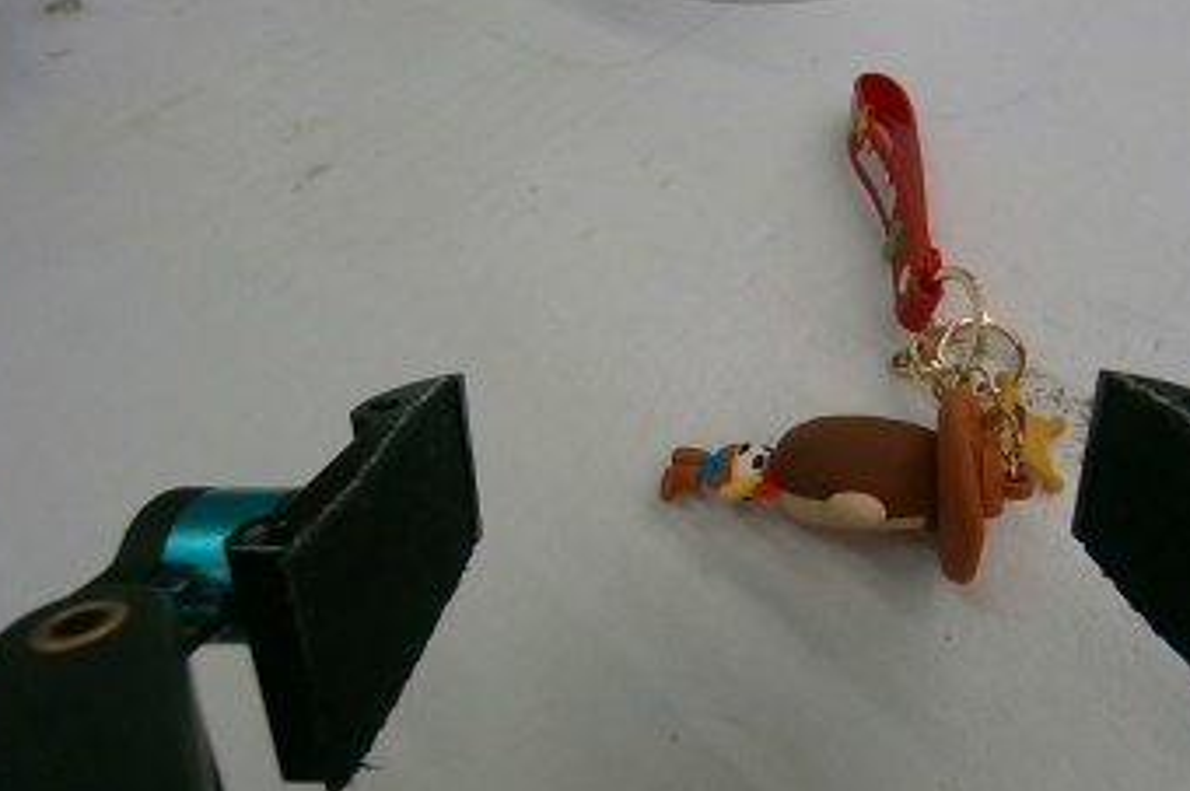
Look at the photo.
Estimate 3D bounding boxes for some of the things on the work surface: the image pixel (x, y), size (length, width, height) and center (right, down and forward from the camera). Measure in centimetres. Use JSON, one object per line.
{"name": "brown character keychain", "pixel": [981, 449], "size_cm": [16.4, 8.0, 3.3], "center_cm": [8.4, -3.3, 18.4]}

